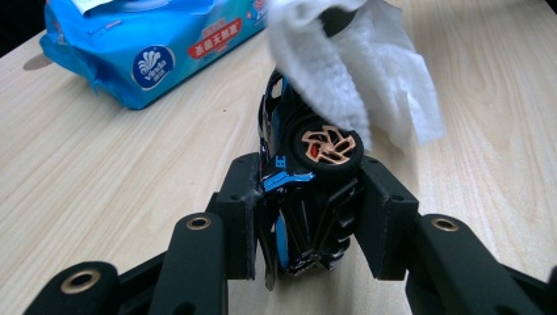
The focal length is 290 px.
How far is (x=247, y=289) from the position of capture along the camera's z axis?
12.8 cm

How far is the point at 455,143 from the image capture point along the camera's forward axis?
161 millimetres

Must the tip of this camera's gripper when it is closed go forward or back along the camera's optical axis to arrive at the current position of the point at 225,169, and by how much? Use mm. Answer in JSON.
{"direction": "forward", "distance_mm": 63}

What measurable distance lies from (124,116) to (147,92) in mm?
30

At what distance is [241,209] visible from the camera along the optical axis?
0.235ft

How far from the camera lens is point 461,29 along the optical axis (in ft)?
0.77

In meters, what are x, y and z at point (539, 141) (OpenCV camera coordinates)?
(0.141, -0.009, 0.153)

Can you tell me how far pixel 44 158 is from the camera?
21.4 centimetres

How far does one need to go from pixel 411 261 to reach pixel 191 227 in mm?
55

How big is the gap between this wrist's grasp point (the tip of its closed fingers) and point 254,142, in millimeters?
81

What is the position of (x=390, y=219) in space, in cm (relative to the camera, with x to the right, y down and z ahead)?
(2.8, 1.6, 7.1)

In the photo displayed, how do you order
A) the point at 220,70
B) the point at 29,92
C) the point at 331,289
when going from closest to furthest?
the point at 331,289 → the point at 220,70 → the point at 29,92

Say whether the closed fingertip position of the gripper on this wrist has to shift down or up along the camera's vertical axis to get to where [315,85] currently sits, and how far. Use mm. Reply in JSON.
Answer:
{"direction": "up", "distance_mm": 30}

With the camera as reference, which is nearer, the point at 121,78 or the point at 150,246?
the point at 150,246

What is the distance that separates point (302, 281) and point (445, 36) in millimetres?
225

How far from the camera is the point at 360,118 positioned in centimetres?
9.5

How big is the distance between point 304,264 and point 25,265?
163mm

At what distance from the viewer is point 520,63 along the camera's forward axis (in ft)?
0.64

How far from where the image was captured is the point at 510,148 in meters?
0.15

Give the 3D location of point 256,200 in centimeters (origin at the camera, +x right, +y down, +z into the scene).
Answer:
(-0.6, 1.2, 7.8)

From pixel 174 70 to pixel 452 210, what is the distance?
216mm

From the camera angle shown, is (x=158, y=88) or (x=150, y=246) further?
(x=158, y=88)

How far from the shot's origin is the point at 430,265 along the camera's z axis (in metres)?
0.06

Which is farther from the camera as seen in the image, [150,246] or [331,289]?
[150,246]

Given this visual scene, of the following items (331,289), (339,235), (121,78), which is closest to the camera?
(339,235)

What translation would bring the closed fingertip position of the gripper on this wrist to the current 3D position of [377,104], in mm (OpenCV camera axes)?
(44, -36, 41)

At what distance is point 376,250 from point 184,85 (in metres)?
0.22
